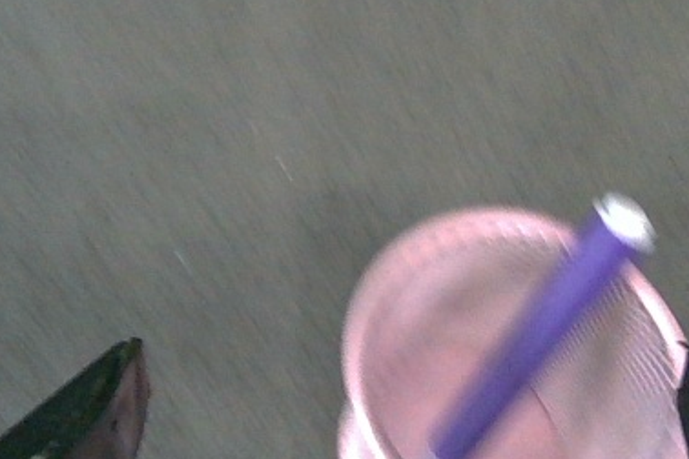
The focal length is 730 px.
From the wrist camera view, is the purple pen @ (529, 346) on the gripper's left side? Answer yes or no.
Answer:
No.
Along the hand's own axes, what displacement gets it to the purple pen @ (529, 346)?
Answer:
4.2 centimeters right, 5.8 centimeters down and 7.5 centimeters forward.
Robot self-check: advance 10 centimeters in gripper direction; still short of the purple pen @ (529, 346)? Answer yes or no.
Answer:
No.
